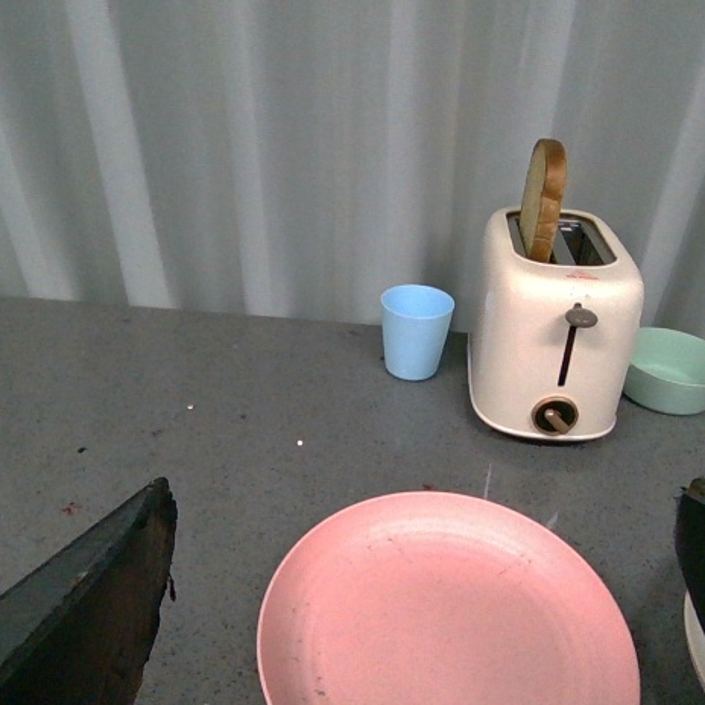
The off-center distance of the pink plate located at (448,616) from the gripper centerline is 5 centimeters right.
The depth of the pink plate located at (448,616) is 41 centimeters.
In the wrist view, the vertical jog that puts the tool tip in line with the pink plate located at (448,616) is 28 centimeters down.
